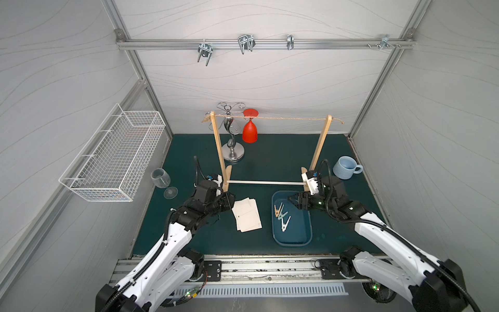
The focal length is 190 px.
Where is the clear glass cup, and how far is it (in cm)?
(161, 179), 88.2 cm
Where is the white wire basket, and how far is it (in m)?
(123, 147), 0.751 m
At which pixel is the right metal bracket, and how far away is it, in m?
(385, 43), 0.793 m
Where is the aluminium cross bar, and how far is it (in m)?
(245, 42), 0.785 m
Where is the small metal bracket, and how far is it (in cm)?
(290, 43), 80.0 cm
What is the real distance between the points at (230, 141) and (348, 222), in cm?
70.1
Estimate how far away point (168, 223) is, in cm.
52.2
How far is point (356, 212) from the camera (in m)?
0.573
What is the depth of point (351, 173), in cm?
101.1
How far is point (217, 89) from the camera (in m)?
1.011
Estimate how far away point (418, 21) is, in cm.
76.6
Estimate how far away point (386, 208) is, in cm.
97.9
